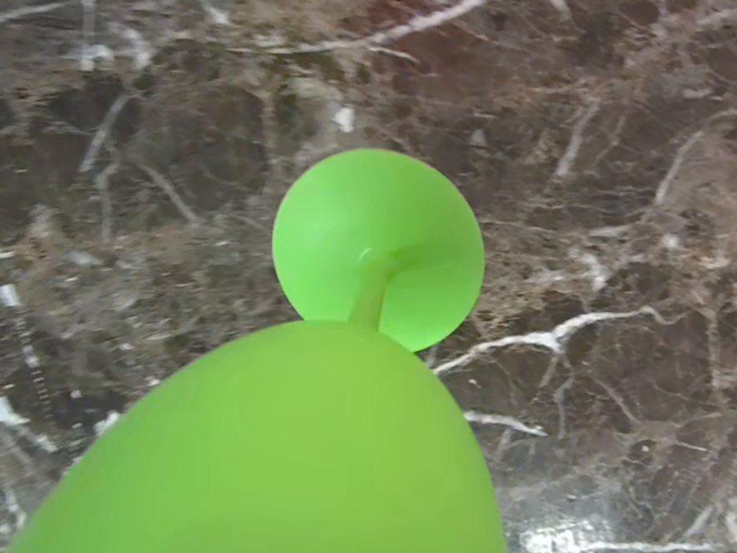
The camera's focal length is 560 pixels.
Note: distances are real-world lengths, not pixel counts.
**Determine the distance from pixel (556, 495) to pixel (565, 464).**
1.7 cm

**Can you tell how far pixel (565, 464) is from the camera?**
27.8 cm

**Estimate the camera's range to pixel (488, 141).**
28.9 cm

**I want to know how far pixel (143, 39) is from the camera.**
32.5 cm

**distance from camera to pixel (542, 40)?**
28.4 cm

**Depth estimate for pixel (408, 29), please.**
29.8 cm

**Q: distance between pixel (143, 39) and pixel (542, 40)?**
19.9 cm

